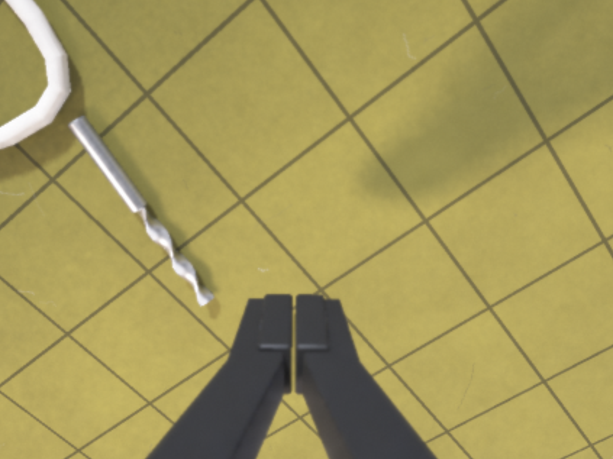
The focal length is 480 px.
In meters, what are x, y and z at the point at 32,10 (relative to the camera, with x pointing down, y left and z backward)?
(-0.058, 0.073, -0.124)

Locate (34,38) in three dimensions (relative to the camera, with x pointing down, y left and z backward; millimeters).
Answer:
(-52, 74, -127)

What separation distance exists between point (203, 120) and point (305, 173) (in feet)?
0.114

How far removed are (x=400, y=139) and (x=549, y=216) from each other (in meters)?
0.057

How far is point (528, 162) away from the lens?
15.0cm

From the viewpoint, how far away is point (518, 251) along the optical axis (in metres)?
0.163

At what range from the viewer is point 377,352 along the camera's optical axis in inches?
7.05

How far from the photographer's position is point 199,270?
0.535 ft

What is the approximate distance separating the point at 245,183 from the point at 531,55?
0.091 meters

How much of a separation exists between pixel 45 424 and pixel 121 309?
0.226 ft

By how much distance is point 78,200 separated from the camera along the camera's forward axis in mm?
152

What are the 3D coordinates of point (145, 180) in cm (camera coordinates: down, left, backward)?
(-1.6, 5.1, -14.9)

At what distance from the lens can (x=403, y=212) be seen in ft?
0.512

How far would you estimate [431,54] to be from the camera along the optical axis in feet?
0.447

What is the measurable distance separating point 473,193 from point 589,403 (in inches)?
4.14

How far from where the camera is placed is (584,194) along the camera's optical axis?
0.155m

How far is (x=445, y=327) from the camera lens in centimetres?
17.5
